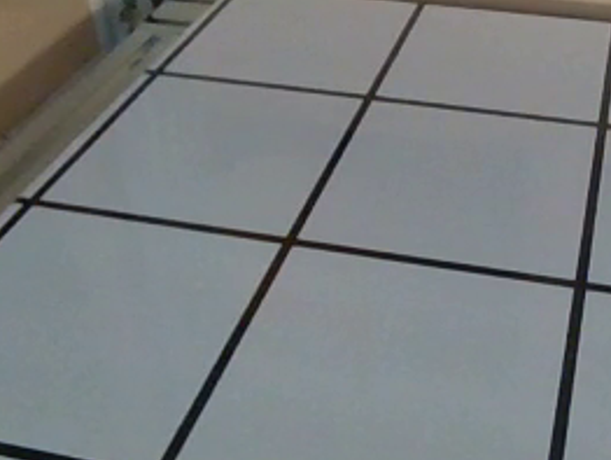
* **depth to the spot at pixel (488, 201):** 33.1 centimeters
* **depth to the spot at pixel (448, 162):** 35.2 centimeters
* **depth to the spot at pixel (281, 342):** 28.5 centimeters
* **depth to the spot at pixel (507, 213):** 32.4 centimeters
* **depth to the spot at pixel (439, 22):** 44.9 centimeters
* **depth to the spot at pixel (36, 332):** 29.8 centimeters
